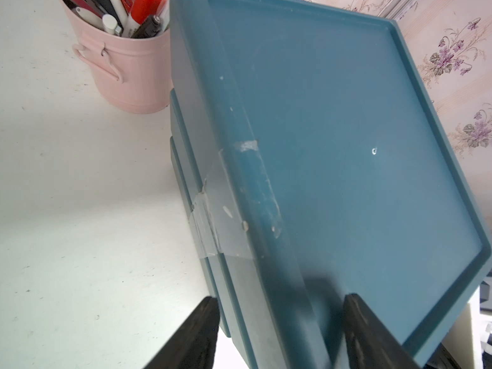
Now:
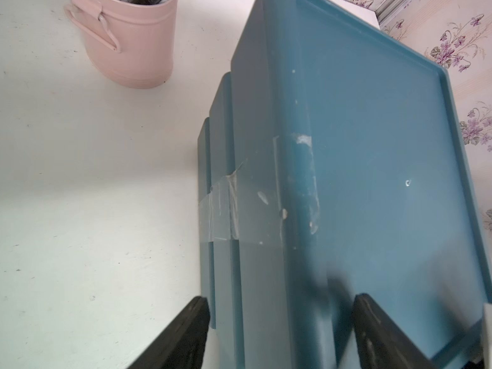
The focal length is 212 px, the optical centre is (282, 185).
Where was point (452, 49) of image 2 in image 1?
[451, 53]
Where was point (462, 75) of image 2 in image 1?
[464, 78]
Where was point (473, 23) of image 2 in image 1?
[470, 27]
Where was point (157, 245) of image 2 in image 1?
[160, 262]
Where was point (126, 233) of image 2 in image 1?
[130, 252]
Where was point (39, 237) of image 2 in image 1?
[48, 258]
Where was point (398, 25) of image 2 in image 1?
hidden
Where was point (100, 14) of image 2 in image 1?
[103, 49]
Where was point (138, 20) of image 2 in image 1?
[137, 52]
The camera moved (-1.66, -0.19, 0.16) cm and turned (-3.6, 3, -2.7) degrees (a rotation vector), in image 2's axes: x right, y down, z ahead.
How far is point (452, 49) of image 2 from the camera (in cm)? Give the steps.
In image 1: (451, 53)
Lens distortion: small, but non-square pixels can throw off triangulation
Estimated depth: about 58.0 cm
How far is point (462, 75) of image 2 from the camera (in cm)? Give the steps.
In image 1: (464, 78)
Lens distortion: small, but non-square pixels can throw off triangulation
Estimated depth: about 57.4 cm
